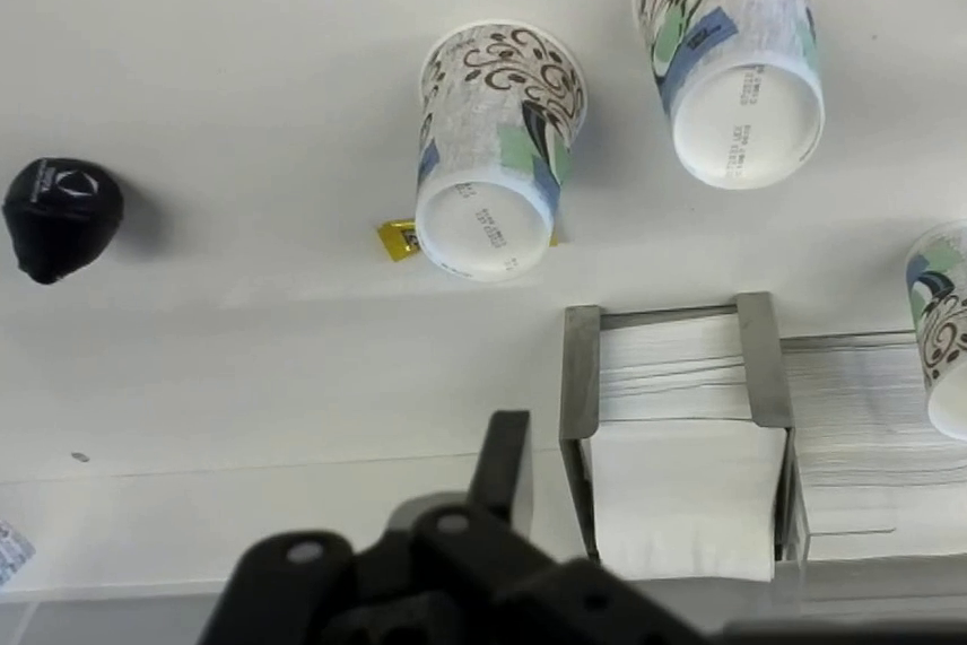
If the camera rolled a full turn around its lens axis, which side of the image would the napkin holder located at (769,398) be on, right or left? Return JSON. Answer: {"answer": "right"}
In a left-right mirrored copy of this photo, which side shows the napkin holder located at (769,398), left or right? Return JSON. Answer: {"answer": "left"}
